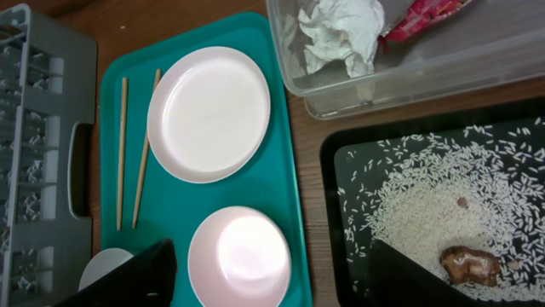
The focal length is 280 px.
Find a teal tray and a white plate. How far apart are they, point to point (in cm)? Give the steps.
Teal tray: pixel (179, 201), depth ≈ 38.5 cm
White plate: pixel (209, 113), depth ≈ 38.3 cm
Offset across the image ≈ 12.9 cm
Depth offset = 38.5 − 38.3 = 0.2 cm
Straight-line distance = √(offset across the image² + depth offset²) = √(12.9² + 0.2²) = 12.9 cm
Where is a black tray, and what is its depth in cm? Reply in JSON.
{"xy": [526, 109], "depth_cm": 26.0}
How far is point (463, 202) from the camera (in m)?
0.273
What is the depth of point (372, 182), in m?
0.306
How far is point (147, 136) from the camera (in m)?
0.415
